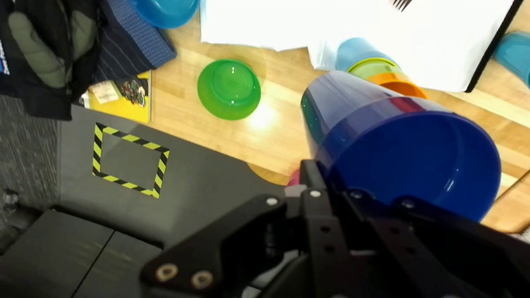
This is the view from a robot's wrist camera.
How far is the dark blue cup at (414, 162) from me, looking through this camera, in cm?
The camera is 19.5 cm from the dark blue cup at (414, 162).

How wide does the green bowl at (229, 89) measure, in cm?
roughly 11.9 cm

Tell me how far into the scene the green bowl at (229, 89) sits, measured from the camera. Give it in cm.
It's 60.4 cm away.

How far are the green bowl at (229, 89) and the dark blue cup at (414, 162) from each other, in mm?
Just about 460 mm.

